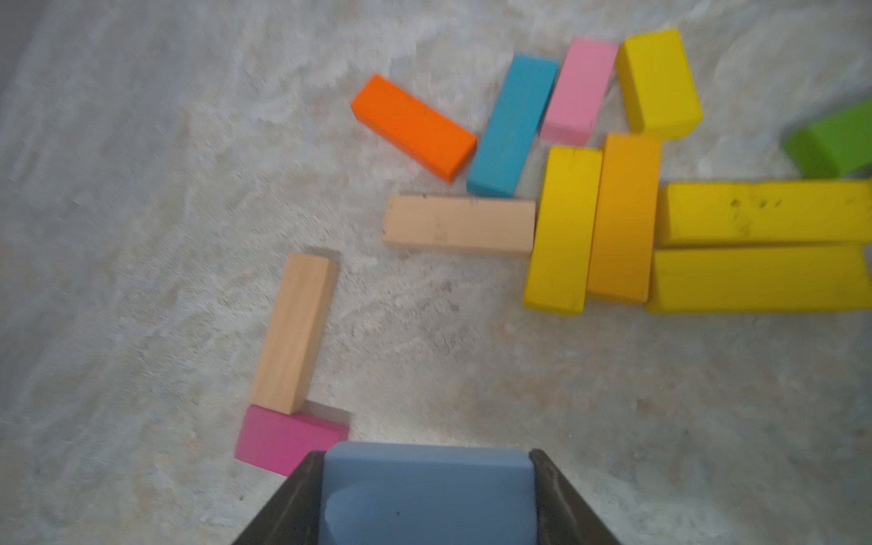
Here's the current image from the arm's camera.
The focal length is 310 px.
Q: The pale blue block near column 504, row 146 — real length, in millimeters? Digits only.
A: 97
Q: Which sits in front relative to the camera, the pale blue block near column 504, row 146 or the short yellow block near column 555, row 288?
A: short yellow block
Q: Not the length, the width: how wide is the short yellow block near column 555, row 288, in millimeters? Digits only.
A: 30
Q: Does the pale blue block near column 504, row 146 stretch wider than 10 mm? (yes/no)
A: Yes
Q: Give me the longest visible dimension of the short yellow block near column 555, row 288. [millimeters] Digits only.
A: 94
Q: From the camera, how far is the orange block near column 434, row 141, in millimeters? Digits only.
A: 201
